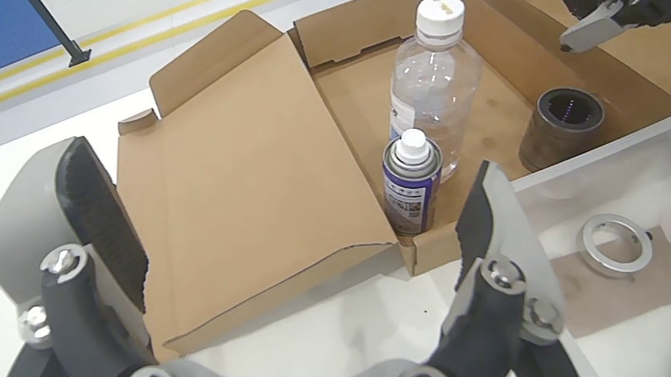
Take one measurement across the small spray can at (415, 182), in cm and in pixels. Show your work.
Actual size ≈ 4.2 cm
Endpoints: (383, 182), (440, 182)
Apparent size = 440 - 383 = 57 px
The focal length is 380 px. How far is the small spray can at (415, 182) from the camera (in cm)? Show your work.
Depth = focal length * actual size / apparent size = 380 * 4.2 / 57 = 28.0 cm
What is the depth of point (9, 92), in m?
2.302
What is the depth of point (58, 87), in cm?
227.6
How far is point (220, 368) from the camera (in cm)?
31.1
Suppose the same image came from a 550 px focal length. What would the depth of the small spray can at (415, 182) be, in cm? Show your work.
Depth = focal length * actual size / apparent size = 550 * 4.2 / 57 = 40.5 cm
